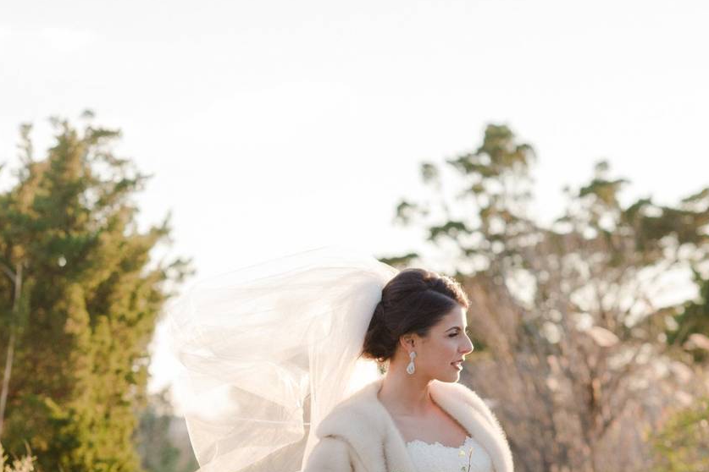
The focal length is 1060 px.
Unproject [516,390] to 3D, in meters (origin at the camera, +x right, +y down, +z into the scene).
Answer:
(2.44, 2.33, 15.99)

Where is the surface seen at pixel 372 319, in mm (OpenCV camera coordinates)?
(71, 333, 4243)

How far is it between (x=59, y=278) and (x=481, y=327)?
24.3 feet

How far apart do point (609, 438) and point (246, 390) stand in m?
10.8

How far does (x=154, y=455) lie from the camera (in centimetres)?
1703

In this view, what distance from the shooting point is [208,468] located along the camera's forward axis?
4509 mm

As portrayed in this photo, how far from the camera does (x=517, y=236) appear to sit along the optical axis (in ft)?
68.1

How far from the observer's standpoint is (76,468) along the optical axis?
35.6ft

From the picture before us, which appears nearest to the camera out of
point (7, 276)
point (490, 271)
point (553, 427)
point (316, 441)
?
point (316, 441)

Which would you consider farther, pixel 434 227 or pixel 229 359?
pixel 434 227

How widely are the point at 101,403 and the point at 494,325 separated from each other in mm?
6697

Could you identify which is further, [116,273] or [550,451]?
[550,451]

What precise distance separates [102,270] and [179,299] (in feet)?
25.5

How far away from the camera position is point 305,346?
14.2 feet

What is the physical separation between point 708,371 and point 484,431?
10.4 meters

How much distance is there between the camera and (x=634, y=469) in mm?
13704

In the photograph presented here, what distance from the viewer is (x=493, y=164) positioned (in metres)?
21.6

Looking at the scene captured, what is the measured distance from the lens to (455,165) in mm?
22214

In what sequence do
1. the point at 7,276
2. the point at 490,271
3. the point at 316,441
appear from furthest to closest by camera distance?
1. the point at 490,271
2. the point at 7,276
3. the point at 316,441

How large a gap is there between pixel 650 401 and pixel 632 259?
3.12 m

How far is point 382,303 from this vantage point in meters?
4.25

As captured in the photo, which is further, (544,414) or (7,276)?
(544,414)

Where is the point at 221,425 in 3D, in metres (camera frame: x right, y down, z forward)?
(-0.57, 0.81, 4.55)
